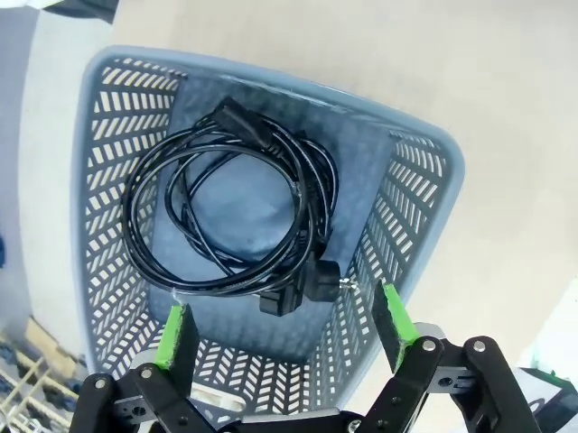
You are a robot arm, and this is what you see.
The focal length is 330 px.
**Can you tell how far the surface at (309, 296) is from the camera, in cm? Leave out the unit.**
27.7

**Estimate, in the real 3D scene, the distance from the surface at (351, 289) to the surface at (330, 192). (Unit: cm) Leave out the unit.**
8.9

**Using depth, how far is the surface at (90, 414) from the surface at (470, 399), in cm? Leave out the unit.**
11.9

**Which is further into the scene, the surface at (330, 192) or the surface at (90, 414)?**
surface at (330, 192)

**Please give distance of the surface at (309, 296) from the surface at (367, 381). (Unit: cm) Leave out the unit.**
18.7

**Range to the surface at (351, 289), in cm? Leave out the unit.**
28.6

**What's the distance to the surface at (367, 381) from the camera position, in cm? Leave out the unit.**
37.4

